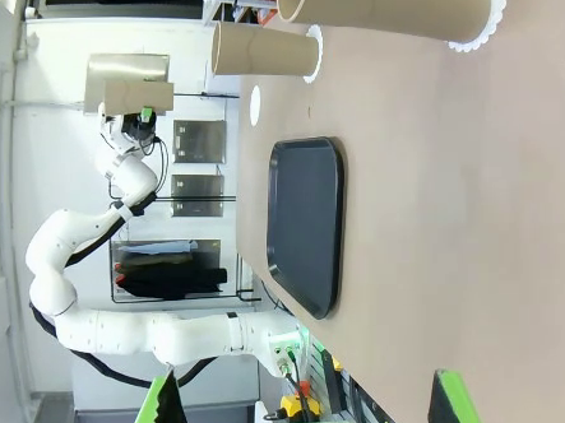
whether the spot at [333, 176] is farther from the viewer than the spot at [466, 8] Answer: Yes
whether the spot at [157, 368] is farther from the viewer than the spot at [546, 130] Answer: Yes
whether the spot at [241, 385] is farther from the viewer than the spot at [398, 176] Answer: Yes
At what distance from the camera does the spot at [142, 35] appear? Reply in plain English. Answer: It's 420.5 centimetres away.
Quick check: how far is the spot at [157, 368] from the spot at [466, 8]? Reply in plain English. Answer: 478.2 centimetres
